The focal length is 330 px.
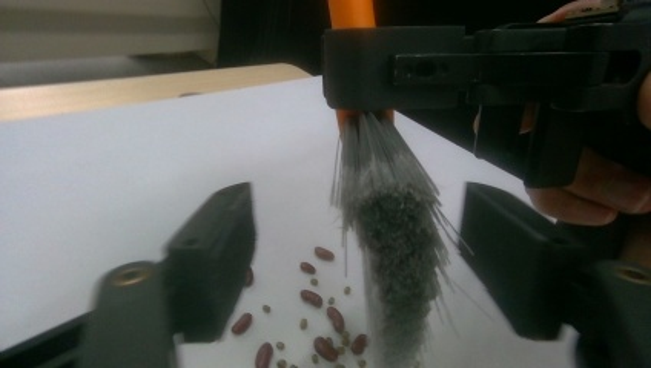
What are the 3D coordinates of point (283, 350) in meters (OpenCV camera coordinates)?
(-0.025, 0.096, 0.191)

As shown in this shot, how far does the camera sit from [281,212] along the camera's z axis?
11.04 inches

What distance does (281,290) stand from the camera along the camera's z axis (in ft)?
0.729

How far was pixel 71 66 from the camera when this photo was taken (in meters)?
1.314

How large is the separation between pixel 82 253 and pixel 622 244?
0.923ft

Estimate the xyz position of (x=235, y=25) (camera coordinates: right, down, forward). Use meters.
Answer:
(-0.381, -0.673, 1.401)

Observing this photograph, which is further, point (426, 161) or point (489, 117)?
point (426, 161)

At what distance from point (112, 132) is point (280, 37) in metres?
1.234

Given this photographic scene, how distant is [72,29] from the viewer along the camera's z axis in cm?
116.7

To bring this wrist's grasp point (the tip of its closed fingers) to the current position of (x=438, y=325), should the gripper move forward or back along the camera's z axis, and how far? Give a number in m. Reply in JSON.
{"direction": "forward", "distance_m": 0.120}

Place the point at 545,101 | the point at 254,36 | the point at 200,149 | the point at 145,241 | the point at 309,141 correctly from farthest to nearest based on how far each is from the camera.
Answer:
the point at 254,36
the point at 309,141
the point at 200,149
the point at 145,241
the point at 545,101

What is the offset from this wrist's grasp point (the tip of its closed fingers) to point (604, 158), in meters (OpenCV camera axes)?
(0.088, -0.016, 0.003)

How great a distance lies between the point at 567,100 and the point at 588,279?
49 millimetres

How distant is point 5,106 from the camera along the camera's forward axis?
32.2 centimetres

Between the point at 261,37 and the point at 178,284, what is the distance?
1.514 m

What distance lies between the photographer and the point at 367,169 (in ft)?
0.307

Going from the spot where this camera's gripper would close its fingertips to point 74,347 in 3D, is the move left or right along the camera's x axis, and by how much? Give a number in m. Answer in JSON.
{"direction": "left", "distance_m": 0.054}

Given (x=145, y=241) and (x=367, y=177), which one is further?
(x=145, y=241)

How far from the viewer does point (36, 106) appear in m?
0.334

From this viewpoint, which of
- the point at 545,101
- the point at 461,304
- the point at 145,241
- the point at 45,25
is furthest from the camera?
the point at 45,25

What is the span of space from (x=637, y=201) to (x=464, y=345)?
156 mm

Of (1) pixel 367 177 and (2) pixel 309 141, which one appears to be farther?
(2) pixel 309 141

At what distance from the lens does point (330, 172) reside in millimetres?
347

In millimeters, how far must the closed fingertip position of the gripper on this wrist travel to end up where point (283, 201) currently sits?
185

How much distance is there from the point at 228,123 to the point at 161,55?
1588mm

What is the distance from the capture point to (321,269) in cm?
24.5

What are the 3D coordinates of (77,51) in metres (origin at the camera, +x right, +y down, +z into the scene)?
(-0.909, -0.487, 1.209)
